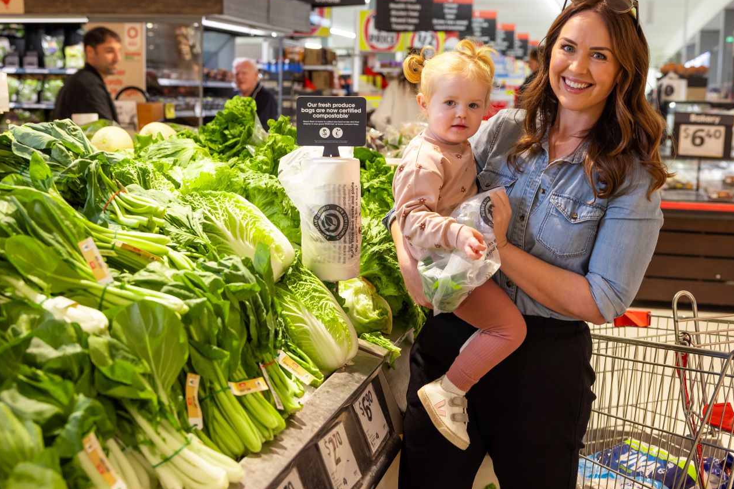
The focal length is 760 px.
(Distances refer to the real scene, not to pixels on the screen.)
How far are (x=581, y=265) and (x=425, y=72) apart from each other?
0.61 m

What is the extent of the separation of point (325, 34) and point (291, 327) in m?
12.0

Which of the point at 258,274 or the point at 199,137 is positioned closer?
the point at 258,274

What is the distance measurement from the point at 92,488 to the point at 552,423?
44.7 inches

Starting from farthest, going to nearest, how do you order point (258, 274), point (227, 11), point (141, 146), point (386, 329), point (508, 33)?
1. point (508, 33)
2. point (227, 11)
3. point (141, 146)
4. point (386, 329)
5. point (258, 274)

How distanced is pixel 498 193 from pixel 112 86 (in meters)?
5.41

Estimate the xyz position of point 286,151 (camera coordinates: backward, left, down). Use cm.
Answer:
(-248, 26, -30)

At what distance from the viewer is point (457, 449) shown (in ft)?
6.31

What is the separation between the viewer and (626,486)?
95.4 inches

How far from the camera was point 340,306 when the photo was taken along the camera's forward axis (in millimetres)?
2007

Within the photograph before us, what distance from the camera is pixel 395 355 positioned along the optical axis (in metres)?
2.09

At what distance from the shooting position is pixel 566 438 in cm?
184

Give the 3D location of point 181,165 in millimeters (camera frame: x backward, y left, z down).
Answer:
(-2474, 610, -258)

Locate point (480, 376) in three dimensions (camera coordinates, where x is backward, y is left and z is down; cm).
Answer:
(-181, -27, 31)

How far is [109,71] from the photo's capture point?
20.2 feet

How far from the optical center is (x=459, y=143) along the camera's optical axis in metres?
1.94

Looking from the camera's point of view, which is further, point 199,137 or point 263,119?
point 263,119

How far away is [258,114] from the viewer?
723 centimetres

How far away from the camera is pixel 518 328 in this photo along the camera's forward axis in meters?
1.77

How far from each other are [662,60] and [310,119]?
3775cm

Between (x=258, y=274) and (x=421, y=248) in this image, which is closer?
(x=258, y=274)

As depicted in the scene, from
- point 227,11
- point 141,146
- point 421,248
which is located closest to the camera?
point 421,248

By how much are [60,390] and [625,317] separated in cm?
173
